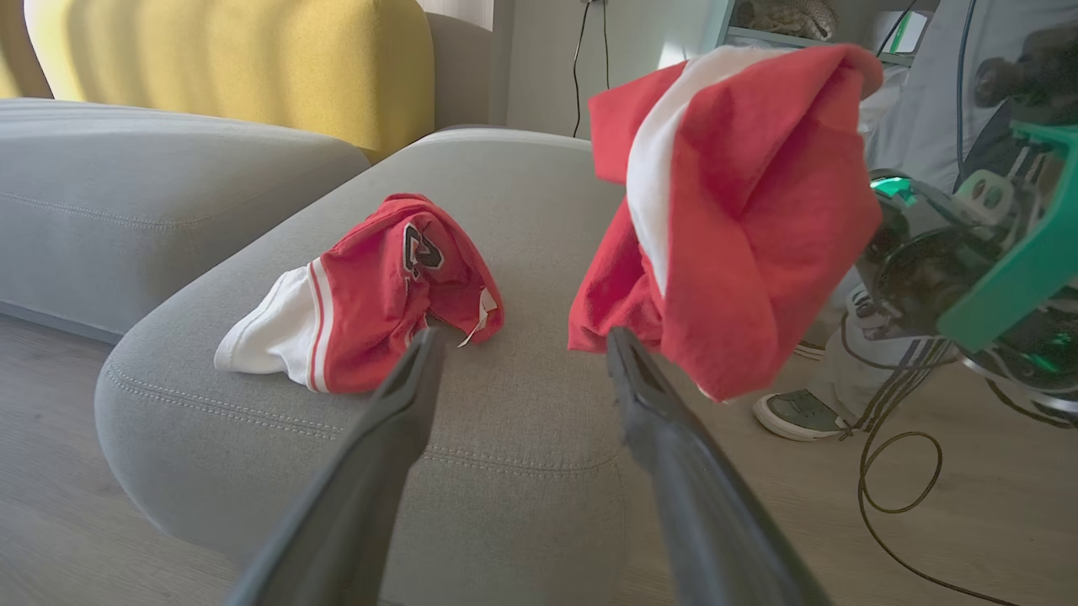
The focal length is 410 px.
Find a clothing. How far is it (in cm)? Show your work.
Pixel: (327, 331)
Edge pixels: (288, 377), (472, 242)
Span in pixels = sqrt((472 - 288)**2 + (377 - 242)**2) = 228 px
True span ~ 18.7 cm
Distance = focal length * true span / span in pixels = 410 * 18.7 / 228 = 33.6 cm
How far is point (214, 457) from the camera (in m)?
0.349
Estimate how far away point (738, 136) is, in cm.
11.6
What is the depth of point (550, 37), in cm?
126.7
